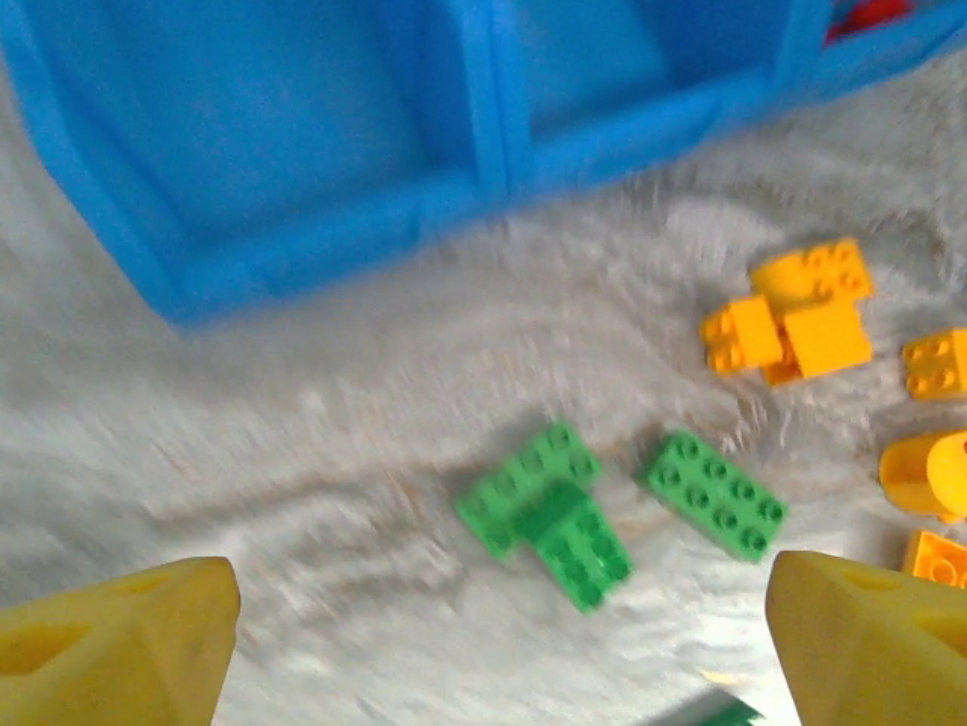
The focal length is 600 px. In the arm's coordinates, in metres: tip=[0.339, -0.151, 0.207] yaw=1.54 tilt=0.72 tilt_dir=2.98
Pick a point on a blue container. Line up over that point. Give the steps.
Blue container: pixel (253, 150)
Spot straight below the gripper: (452, 547)
Offset right in the image ~ -0.106 m
Offset up in the image ~ 0.193 m
Image right, in the arm's axes = (cos(yaw), sin(yaw)) = (cos(1.54), sin(1.54)) = (0.031, 1.000)
Image up, in the arm's axes = (-sin(yaw), cos(yaw)) = (-1.000, 0.031)
Move = offset right * image right + offset up * image up = -0.106 * (0.031, 1.000) + 0.193 * (-1.000, 0.031) = (-0.196, -0.100) m
New position = tip + move = (0.339, -0.151) + (-0.196, -0.100) = (0.143, -0.251) m
Distance to move = sqrt((-0.196)**2 + (-0.100)**2) = 0.220 m
Lined up to begin with (within 0.02 m)? 0.220 >= 0.02, so no
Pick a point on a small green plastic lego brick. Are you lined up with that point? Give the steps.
Small green plastic lego brick: pixel (689, 475)
Spot straight below the gripper: (452, 547)
Offset right in the image ~ 0.108 m
Offset up in the image ~ 0.031 m
Image right, in the arm's axes = (cos(yaw), sin(yaw)) = (cos(1.54), sin(1.54)) = (0.031, 1.000)
Image up, in the arm's axes = (-sin(yaw), cos(yaw)) = (-1.000, 0.031)
Move = offset right * image right + offset up * image up = 0.108 * (0.031, 1.000) + 0.031 * (-1.000, 0.031) = (-0.028, 0.109) m
New position = tip + move = (0.339, -0.151) + (-0.028, 0.109) = (0.311, -0.042) m
Distance to move = sqrt((-0.028)**2 + 0.109**2) = 0.113 m
Lined up (within 0.02 m)? 0.113 >= 0.02, so no
